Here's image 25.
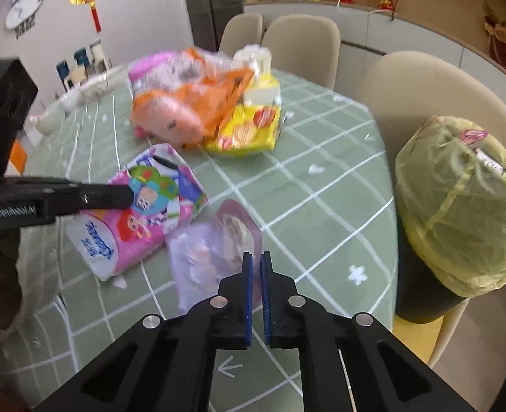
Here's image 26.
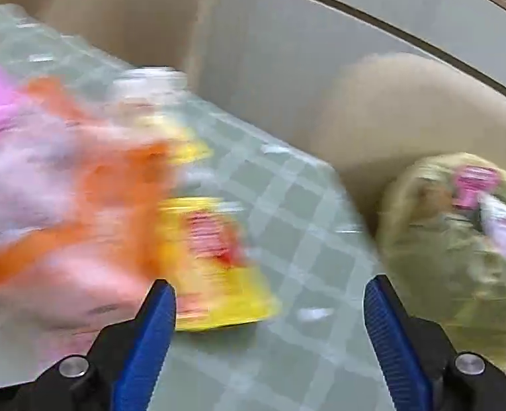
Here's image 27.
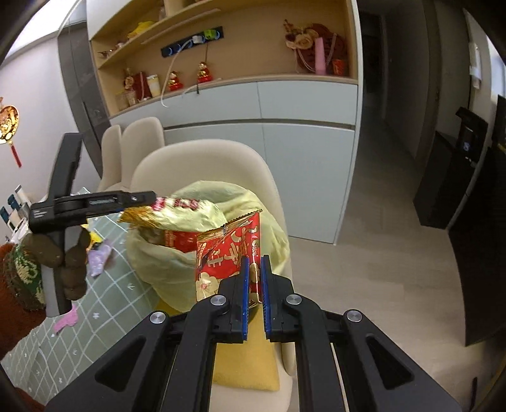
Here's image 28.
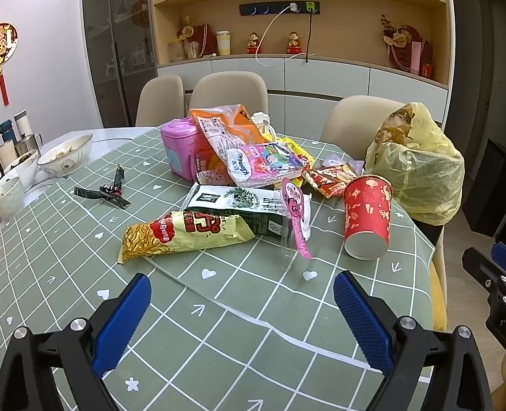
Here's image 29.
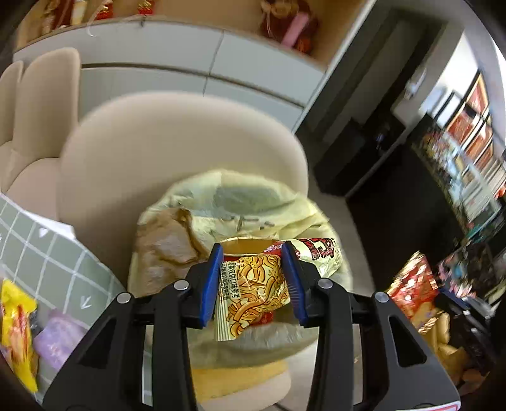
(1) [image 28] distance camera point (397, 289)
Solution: 20.8 centimetres
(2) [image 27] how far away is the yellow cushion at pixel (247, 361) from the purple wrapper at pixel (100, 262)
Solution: 39.5 centimetres
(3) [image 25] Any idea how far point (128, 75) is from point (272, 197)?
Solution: 27.9 centimetres
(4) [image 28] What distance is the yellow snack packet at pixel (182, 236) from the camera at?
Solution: 24.6 centimetres
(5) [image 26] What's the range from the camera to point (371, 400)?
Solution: 24.3 centimetres
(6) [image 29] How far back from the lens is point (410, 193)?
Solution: 119.2 centimetres
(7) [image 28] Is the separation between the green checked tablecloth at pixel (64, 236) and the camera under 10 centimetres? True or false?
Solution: false
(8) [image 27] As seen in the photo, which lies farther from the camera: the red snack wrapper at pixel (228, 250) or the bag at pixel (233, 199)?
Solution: the bag
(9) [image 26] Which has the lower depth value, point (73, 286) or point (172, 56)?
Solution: point (73, 286)
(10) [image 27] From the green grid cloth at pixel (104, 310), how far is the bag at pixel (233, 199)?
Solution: 31.4 centimetres
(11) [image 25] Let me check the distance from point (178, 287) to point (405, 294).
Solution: 30.0 centimetres
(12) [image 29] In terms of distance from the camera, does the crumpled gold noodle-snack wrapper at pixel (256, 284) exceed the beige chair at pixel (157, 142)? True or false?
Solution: false
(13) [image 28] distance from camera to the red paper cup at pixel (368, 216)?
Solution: 23.0 centimetres
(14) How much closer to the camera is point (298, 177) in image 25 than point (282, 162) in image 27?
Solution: 74.9 centimetres
